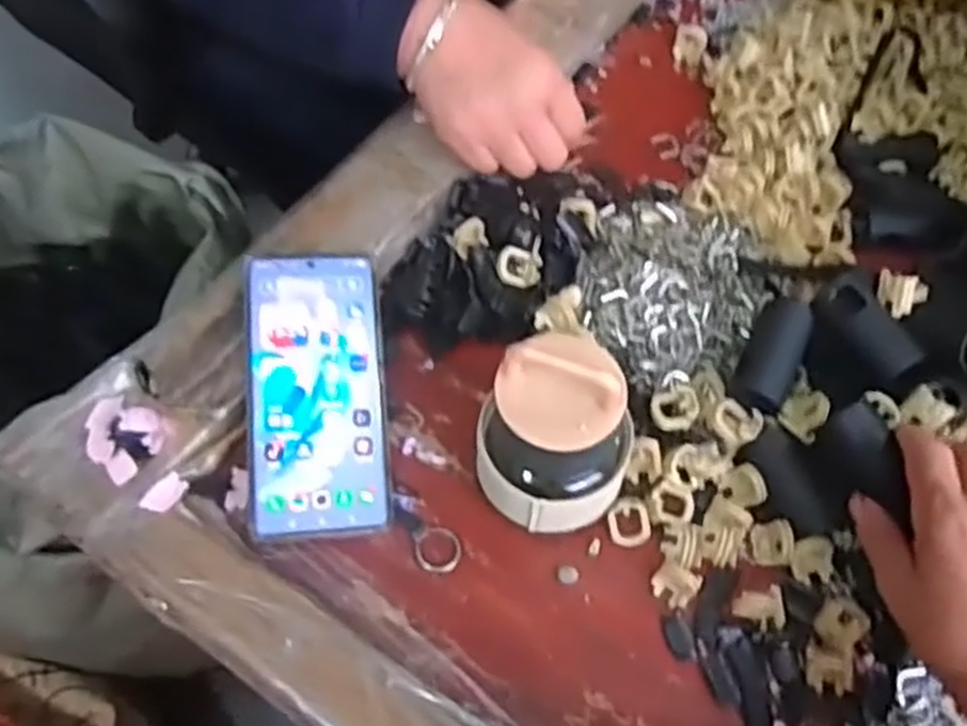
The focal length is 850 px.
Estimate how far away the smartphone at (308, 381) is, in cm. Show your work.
Edge pixels: (311, 256), (319, 537)
Actual size across the view ≈ 16.0 cm
Size in pixels = √((319 − 311)² + (537 − 256)²) = 281 px
Distance from the camera = focal length × actual size / size in pixels = 850 × 16.0 / 281 = 48.4 cm
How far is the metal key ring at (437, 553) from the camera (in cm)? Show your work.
Edge pixels: (413, 551), (463, 551)
Actual size across the view ≈ 2.7 cm
Size in pixels = 463 − 413 = 50 px
Distance from the camera = focal length × actual size / size in pixels = 850 × 2.7 / 50 = 45.9 cm
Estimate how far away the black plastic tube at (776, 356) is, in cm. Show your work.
Edge pixels: (796, 299), (752, 407)
Actual size across the view ≈ 6.7 cm
Size in pixels = √((796 − 752)² + (407 − 299)²) = 117 px
Distance from the camera = focal length × actual size / size in pixels = 850 × 6.7 / 117 = 48.7 cm
